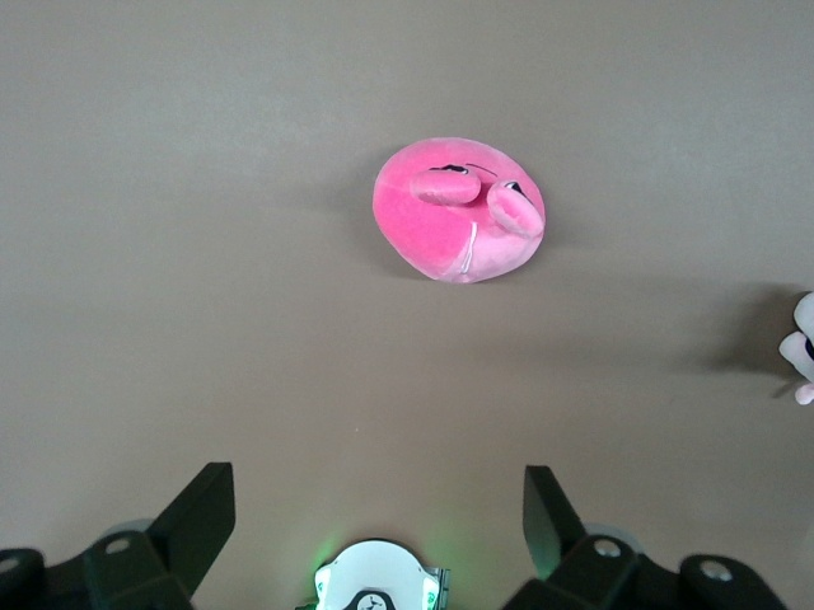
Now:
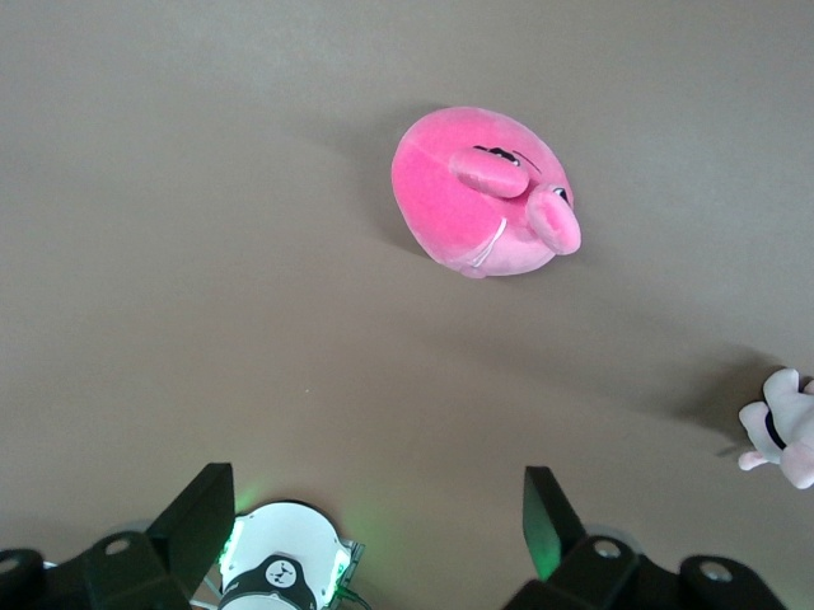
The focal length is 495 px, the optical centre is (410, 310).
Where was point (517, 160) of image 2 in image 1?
[465, 170]
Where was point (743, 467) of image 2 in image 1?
[802, 401]
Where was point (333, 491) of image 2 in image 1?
[406, 521]
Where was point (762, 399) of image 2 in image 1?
[797, 329]
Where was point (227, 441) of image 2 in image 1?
[297, 496]
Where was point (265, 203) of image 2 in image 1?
[278, 271]
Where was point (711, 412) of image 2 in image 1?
[750, 355]
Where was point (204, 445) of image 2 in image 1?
[278, 503]
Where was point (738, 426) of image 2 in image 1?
[783, 362]
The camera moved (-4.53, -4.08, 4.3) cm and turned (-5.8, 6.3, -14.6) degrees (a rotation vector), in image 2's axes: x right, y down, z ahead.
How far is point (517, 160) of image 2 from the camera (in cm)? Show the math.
Match in image 1: (465, 170)
Lens distortion: small
With the camera's turn undone = (465, 170) rotated by (5.8, -6.3, 14.6) degrees = (452, 128)
Shift in x = 452 − 517 = -65 px
Pixels from centre = 452 − 410 = 42 px
Depth = (focal length × move right − pixels from centre × move ahead) ÷ shift = (495 × (-4.53) − 42 × 4.3) ÷ (-65) = (-2242.35 − 180.6) ÷ (-65) = -2422.95 ÷ (-65) = 37.3 cm
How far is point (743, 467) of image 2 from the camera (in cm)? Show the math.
Match in image 1: (802, 401)
Lens distortion: small
With the camera's turn undone = (802, 401) rotated by (5.8, -6.3, 14.6) degrees = (688, 426)
Shift in x = 688 − 743 = -55 px
Pixels from centre = 688 − 410 = 278 px
Depth = (focal length × move right − pixels from centre × move ahead) ÷ shift = (495 × (-4.53) − 278 × 4.3) ÷ (-55) = (-2242.35 − 1195.4) ÷ (-55) = -3437.75 ÷ (-55) = 62.5 cm
